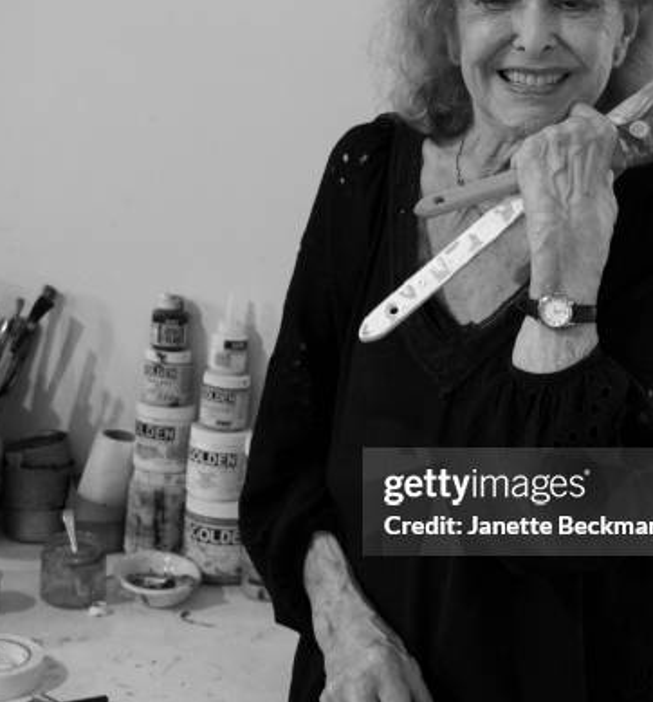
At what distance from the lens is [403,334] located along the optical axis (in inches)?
38.1

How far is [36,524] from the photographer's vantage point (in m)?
1.46

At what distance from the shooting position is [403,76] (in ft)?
3.59

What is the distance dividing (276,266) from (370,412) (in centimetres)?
42

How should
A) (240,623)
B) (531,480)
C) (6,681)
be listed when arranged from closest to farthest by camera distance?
(531,480) < (6,681) < (240,623)

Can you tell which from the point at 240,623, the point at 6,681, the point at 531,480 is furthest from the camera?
the point at 240,623

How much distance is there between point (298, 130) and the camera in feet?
4.40

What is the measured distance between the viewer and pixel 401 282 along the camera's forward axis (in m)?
0.99

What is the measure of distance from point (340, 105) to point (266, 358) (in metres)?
0.29

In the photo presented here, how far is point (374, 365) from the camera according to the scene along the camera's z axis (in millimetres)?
989

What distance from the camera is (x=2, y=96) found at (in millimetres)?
1500

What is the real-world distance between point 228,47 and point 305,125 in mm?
124

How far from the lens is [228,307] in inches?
55.6

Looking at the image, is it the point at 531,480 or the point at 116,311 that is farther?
the point at 116,311

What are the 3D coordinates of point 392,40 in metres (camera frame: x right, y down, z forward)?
(0.06, -0.28, 1.14)

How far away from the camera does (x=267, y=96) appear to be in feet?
4.43

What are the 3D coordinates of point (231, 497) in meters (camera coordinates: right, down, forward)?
(-0.10, 0.15, 1.36)

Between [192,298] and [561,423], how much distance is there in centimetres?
68

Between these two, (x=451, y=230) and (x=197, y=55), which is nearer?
(x=451, y=230)

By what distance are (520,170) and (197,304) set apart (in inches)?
24.1

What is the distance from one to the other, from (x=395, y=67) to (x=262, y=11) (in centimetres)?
28

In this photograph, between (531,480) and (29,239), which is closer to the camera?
(531,480)

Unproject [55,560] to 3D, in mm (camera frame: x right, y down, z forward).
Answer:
(-273, 210, 1289)
